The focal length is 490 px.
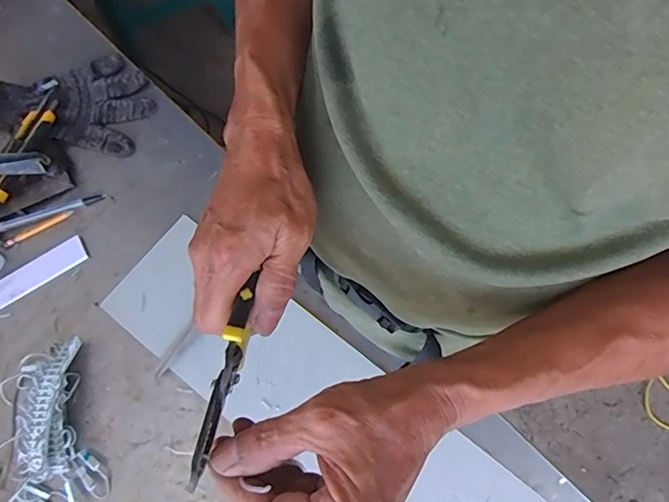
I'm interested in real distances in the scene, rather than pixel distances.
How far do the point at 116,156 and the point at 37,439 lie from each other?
12.68 inches

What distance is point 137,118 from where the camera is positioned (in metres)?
0.606

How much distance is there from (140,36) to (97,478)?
1261 mm

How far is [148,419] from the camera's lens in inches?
19.80

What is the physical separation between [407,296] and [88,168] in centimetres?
44.6

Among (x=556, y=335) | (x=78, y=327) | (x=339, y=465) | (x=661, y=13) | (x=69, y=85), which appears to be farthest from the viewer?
(x=69, y=85)

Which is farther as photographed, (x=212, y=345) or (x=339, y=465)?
(x=212, y=345)

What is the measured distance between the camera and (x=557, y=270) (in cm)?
29.2

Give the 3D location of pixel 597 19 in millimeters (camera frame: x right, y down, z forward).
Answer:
(94, -83, 175)

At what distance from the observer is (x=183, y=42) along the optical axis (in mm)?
1458

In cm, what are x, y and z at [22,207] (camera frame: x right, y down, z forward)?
(-36.1, -5.0, 56.2)

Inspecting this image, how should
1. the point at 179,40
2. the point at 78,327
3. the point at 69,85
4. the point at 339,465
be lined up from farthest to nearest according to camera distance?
the point at 179,40
the point at 69,85
the point at 78,327
the point at 339,465

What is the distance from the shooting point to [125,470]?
0.489 meters

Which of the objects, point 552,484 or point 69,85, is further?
point 69,85

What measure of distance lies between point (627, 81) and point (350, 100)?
15.9 centimetres

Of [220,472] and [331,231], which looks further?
[331,231]

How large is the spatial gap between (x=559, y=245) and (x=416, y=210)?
9.0 centimetres

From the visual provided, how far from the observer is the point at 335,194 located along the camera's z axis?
330 millimetres

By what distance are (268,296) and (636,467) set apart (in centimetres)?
127.1

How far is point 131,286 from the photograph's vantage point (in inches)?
21.28

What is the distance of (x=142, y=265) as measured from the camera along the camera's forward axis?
0.549 metres

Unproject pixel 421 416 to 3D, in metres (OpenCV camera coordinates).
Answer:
(0.046, 0.087, 0.254)

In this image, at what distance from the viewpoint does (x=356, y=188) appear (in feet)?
1.029
